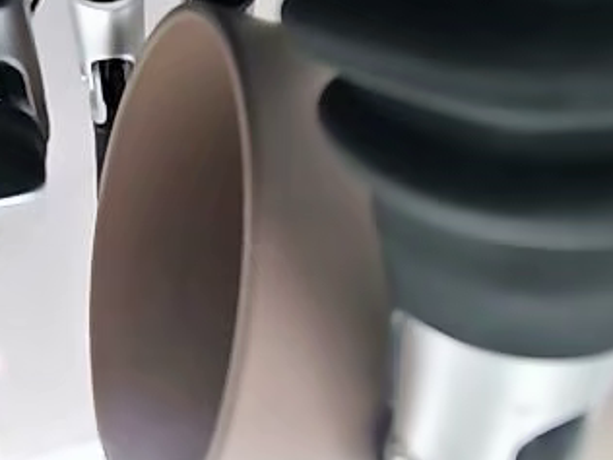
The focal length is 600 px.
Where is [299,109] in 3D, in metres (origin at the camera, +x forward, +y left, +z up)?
(0.088, 0.001, 0.017)

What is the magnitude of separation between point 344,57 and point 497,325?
3.4 cm

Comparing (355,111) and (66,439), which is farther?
(66,439)

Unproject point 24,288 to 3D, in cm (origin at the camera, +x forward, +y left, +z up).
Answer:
(74.1, 36.8, -7.6)

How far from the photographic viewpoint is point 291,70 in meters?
0.090

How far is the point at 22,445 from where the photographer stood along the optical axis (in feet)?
2.501

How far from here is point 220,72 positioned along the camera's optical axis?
124 mm

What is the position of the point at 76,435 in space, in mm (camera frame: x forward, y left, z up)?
(814, 326, -295)

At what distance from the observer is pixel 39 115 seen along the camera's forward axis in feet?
0.425

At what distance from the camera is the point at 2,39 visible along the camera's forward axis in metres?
0.117

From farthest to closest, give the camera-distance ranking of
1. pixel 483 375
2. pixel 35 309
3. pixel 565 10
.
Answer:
pixel 35 309 → pixel 483 375 → pixel 565 10

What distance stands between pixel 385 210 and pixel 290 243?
0.059 feet

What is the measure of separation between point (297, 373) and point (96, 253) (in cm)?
8.0

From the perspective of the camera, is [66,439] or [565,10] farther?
[66,439]

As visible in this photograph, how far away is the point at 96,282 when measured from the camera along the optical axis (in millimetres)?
147

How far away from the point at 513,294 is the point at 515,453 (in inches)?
0.99

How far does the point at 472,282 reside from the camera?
0.224ft

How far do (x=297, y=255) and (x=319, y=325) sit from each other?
0.42 inches

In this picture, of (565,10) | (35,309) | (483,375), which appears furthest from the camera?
(35,309)

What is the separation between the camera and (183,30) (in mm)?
117

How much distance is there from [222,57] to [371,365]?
0.065m

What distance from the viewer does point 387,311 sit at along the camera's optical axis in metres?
0.089

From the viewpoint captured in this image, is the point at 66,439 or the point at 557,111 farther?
the point at 66,439
